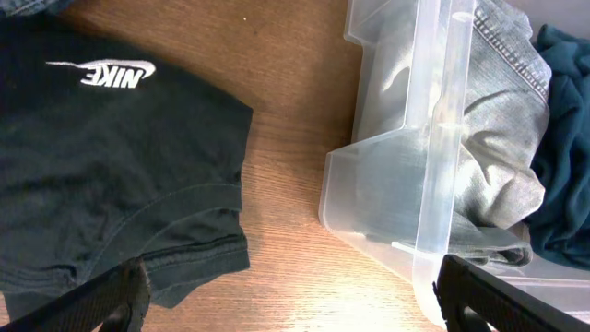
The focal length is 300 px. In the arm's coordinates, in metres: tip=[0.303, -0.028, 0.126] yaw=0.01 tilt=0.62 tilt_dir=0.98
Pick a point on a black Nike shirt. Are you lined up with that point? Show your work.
Black Nike shirt: at (112, 166)
Where the gripper would land if lowered vertically: (231, 222)
Error right in the image ≈ -0.071 m
Error up in the image ≈ 0.036 m
Image right, in the arm's axes = (cos(yaw), sin(yaw)) = (cos(0.01), sin(0.01)) = (1.000, 0.010)
Image up, in the arm's axes = (-sin(yaw), cos(yaw)) = (-0.010, 1.000)
Move = error right × image right + error up × image up = -0.071 × (1.000, 0.010) + 0.036 × (-0.010, 1.000) = (-0.071, 0.035) m
Target = tip + move = (0.303, -0.028) + (-0.071, 0.035) = (0.232, 0.007) m
Distance to move = √((-0.071)² + 0.035²) = 0.079 m
Lined up (within 0.02 m)? 0.079 ≥ 0.02, so no
